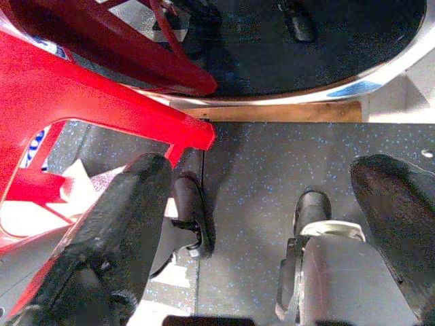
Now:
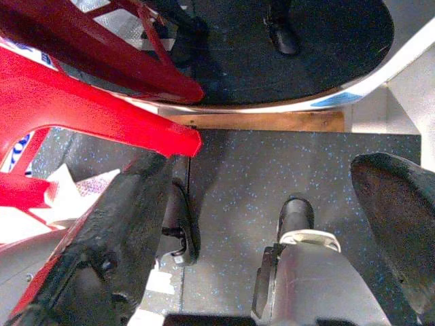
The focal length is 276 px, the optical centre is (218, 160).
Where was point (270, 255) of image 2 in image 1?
[294, 246]
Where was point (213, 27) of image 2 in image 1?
[228, 17]
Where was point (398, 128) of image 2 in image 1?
[420, 117]
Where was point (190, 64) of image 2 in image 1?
[203, 55]
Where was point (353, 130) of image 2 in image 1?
[371, 119]
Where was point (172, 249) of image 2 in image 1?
[187, 243]
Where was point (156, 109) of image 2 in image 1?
[168, 101]
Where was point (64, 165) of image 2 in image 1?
[78, 160]
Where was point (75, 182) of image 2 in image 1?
[90, 177]
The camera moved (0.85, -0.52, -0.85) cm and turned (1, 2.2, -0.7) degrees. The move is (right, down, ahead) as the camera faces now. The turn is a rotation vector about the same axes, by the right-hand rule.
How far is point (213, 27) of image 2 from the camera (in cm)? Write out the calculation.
Same point in image 1: (228, 17)
Lens distortion: small
With the camera's turn undone = (228, 17) rotated by (-1, -2.2, 0.7) degrees = (219, 23)
Parallax in x = 219 − 213 = 6 px, too small to triangulate
Depth by eye ≈ 64.2 cm
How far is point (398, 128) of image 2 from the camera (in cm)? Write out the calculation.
Same point in image 1: (420, 117)
Lens distortion: small
With the camera's turn undone = (420, 117) rotated by (-1, -2.2, 0.7) degrees = (404, 125)
Parallax in x = 404 − 398 = 6 px, too small to triangulate
Depth by eye ≈ 68.5 cm
